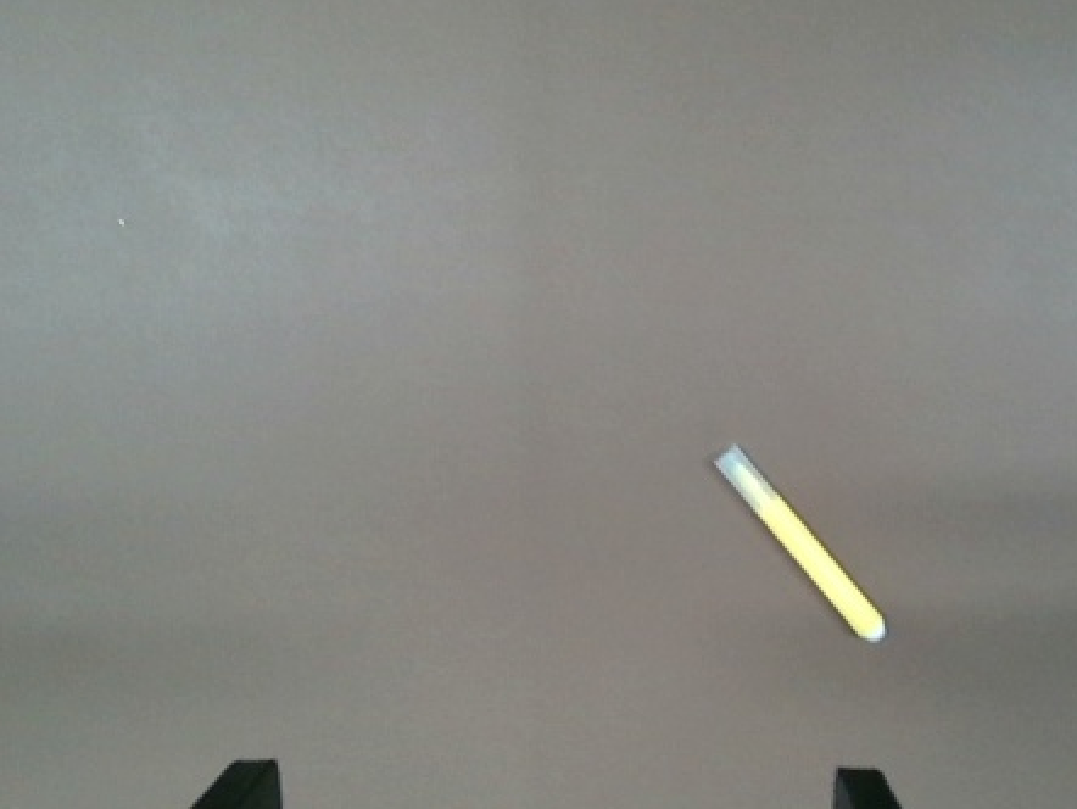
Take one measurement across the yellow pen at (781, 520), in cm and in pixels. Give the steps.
Actual span ≈ 13.4 cm
Edges: (725, 453), (880, 638)
Apparent span = √((880 - 725)² + (638 - 453)²) = 241 px
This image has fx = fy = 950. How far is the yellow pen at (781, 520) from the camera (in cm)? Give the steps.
Distance from the camera = focal length · actual span / apparent span = 950 · 13.4 / 241 = 52.8 cm
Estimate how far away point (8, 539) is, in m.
0.532
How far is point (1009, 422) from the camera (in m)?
0.504
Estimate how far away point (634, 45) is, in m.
0.483
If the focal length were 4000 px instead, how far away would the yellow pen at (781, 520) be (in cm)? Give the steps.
Distance from the camera = focal length · actual span / apparent span = 4000 · 13.4 / 241 = 222.4 cm
